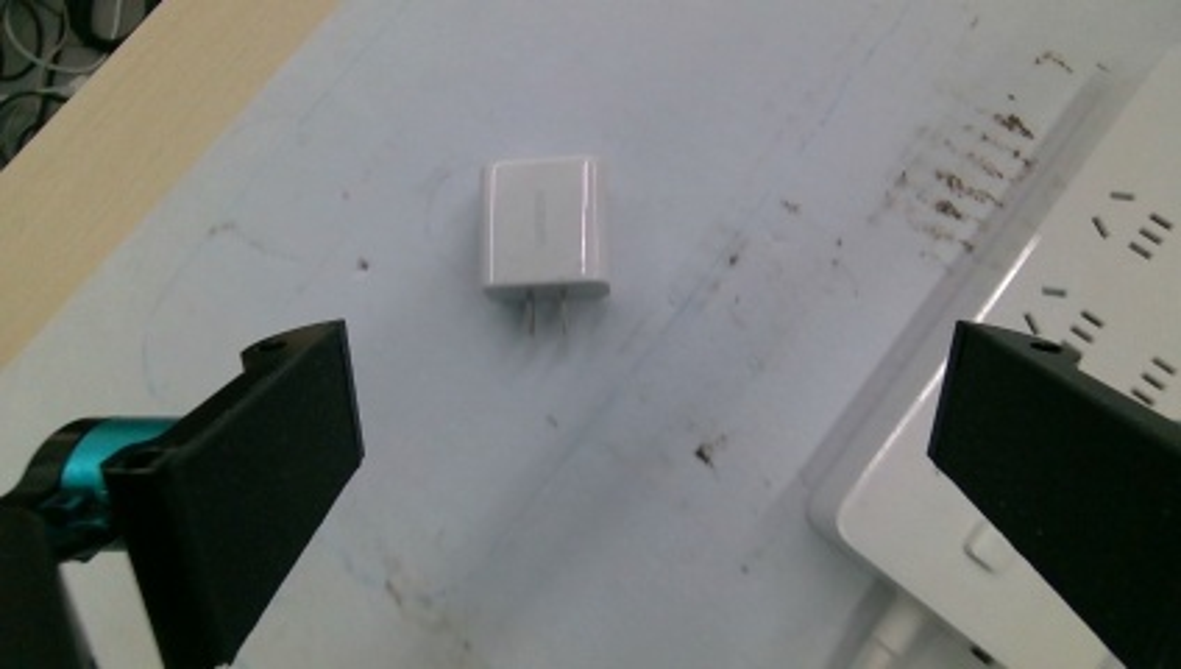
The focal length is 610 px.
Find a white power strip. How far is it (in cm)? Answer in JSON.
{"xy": [1059, 319], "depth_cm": 19.8}
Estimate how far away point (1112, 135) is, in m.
0.207
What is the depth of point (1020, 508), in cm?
8.2
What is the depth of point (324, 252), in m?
0.251
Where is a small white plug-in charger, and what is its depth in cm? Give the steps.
Pixel: (541, 227)
Opposite edges: (482, 248), (602, 239)
Apparent span = √((602 - 482)² + (248 - 239)²) = 120 px
Actual span ≈ 4.3 cm
Distance = focal length × actual span / apparent span = 610 × 4.3 / 120 = 21.9 cm
